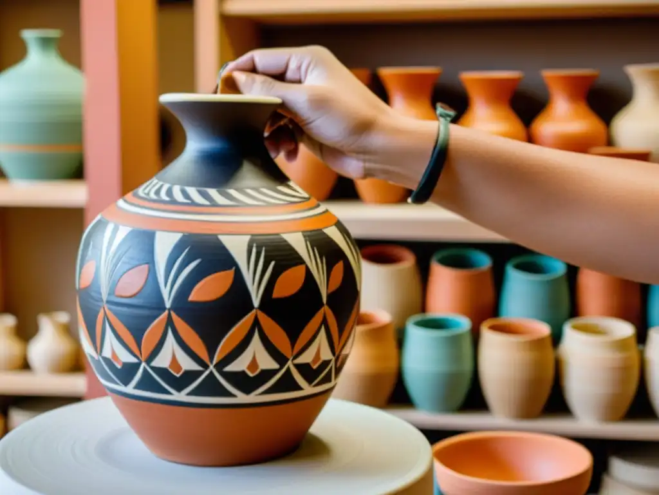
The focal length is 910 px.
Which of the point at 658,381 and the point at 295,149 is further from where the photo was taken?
the point at 658,381

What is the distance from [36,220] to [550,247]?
146cm

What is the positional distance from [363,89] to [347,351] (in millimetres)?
295

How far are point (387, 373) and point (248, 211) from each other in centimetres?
85

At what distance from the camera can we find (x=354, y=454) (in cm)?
94

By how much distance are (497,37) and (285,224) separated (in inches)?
48.1

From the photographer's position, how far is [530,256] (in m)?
1.85

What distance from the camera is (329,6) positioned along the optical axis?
1687 mm

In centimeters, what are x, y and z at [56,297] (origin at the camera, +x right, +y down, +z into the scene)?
(-65, 12, 217)

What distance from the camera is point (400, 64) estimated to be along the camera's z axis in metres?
1.98

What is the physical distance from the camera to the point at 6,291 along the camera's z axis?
2182mm

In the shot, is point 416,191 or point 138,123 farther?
point 138,123

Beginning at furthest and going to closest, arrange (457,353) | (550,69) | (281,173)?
1. (550,69)
2. (457,353)
3. (281,173)

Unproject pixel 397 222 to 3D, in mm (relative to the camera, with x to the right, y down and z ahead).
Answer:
(125, -47, 1676)

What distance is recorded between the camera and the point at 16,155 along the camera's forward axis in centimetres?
184

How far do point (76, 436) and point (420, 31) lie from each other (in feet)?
4.19

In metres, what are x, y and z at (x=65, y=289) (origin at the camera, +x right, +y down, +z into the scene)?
(-0.63, 0.10, 2.17)

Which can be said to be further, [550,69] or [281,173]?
[550,69]

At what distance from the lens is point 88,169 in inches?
67.3

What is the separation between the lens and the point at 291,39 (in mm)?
2014

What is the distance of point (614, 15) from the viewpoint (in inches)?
71.9

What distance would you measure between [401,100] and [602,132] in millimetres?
385

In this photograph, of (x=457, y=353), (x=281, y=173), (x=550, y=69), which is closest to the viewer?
(x=281, y=173)
